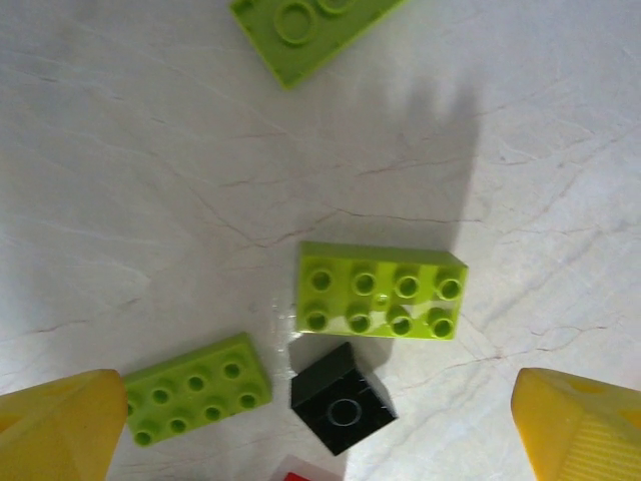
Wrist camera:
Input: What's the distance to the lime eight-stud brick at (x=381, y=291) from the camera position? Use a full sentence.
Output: Seen from the camera, the lime eight-stud brick at (x=381, y=291) lies at a depth of 14.7 cm.
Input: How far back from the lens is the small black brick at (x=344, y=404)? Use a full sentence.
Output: The range from the camera to the small black brick at (x=344, y=404) is 15.9 cm.
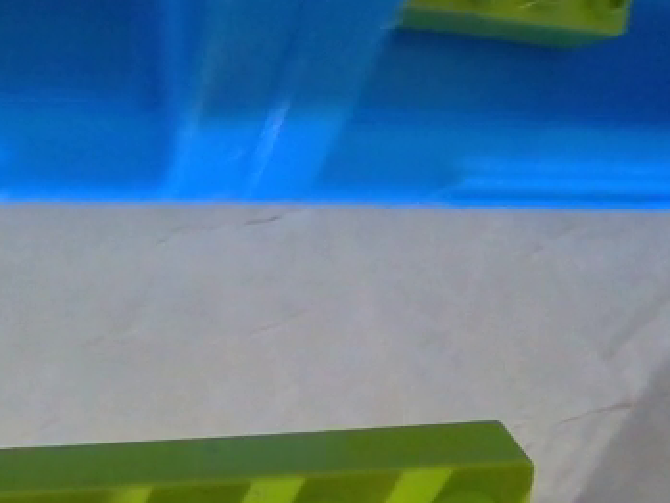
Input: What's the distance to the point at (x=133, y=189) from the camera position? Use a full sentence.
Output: Seen from the camera, the point at (x=133, y=189) lies at a depth of 12.4 cm.
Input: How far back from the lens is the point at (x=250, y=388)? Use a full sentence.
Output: The range from the camera to the point at (x=250, y=388) is 19.1 cm.
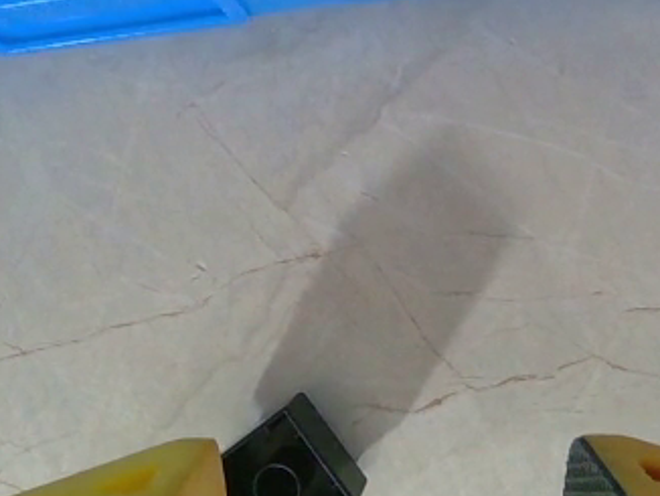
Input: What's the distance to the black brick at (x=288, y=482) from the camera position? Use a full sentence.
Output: Seen from the camera, the black brick at (x=288, y=482) lies at a depth of 21.5 cm.
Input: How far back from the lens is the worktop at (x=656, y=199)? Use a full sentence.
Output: The range from the camera to the worktop at (x=656, y=199) is 21.3 cm.
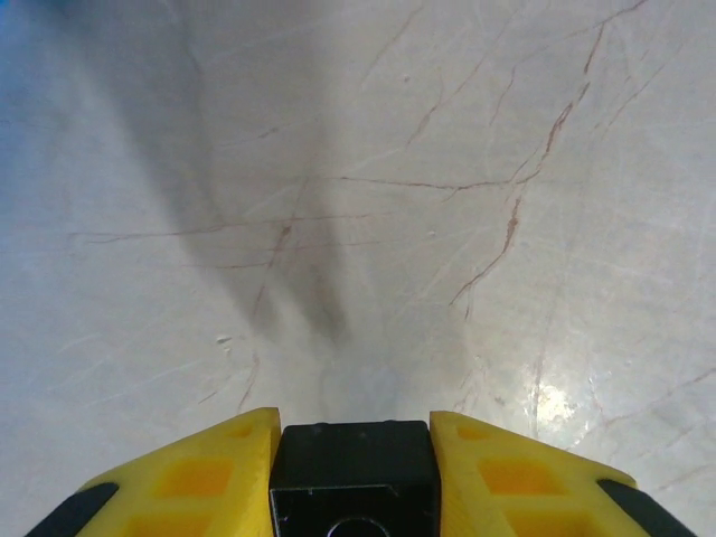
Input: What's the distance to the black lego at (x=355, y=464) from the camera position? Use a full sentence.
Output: Seen from the camera, the black lego at (x=355, y=464) lies at a depth of 7.9 cm.
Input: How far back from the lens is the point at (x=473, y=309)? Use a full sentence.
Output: The range from the camera to the point at (x=473, y=309) is 10.8 cm.
